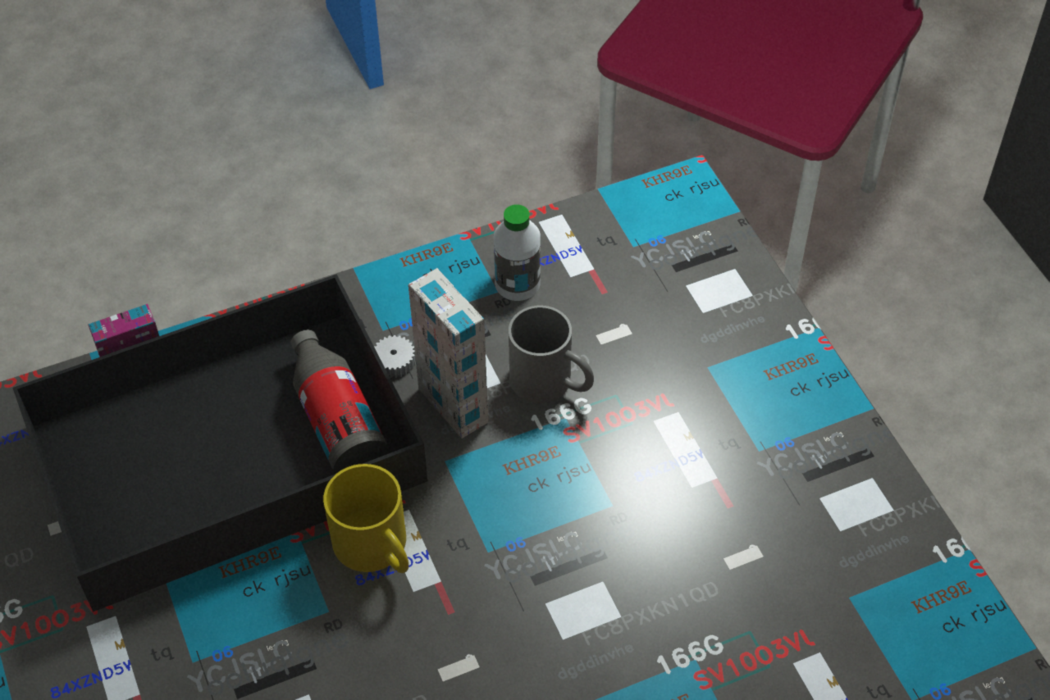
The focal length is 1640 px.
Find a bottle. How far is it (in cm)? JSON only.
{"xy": [335, 405], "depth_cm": 179.2}
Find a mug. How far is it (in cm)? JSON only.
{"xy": [547, 368], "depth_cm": 182.3}
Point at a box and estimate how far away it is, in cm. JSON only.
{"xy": [449, 352], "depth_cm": 173.1}
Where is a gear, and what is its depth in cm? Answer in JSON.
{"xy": [396, 355], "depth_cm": 189.6}
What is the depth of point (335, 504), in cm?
174.1
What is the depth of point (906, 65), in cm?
339.4
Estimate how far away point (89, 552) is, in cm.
175.8
